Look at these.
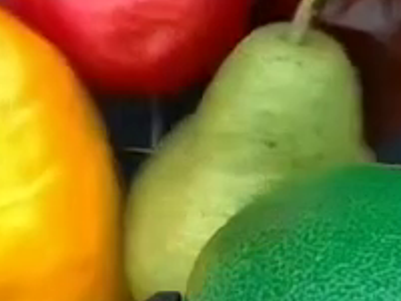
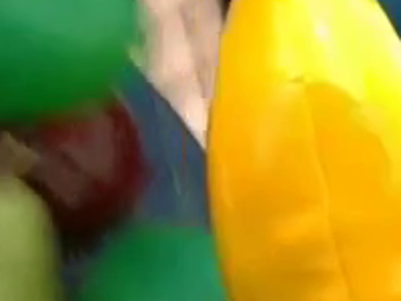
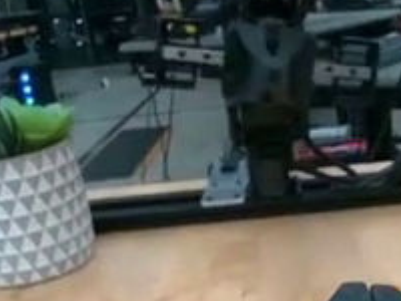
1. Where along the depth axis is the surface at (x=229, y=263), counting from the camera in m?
0.631
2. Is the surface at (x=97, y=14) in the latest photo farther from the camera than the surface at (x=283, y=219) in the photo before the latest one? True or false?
true
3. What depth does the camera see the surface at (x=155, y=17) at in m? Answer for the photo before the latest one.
0.397
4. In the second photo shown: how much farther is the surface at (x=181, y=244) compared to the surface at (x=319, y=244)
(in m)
0.138
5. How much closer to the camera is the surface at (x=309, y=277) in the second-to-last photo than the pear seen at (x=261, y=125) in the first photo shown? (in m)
0.082
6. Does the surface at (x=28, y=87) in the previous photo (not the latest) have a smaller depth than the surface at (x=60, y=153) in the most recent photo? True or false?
true
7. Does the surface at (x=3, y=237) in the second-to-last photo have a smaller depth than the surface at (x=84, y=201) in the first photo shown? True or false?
false
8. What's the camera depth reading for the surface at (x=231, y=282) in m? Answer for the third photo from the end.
0.091
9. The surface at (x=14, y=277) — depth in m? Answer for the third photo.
0.651
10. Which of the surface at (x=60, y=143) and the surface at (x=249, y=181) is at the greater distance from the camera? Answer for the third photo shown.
surface at (x=249, y=181)
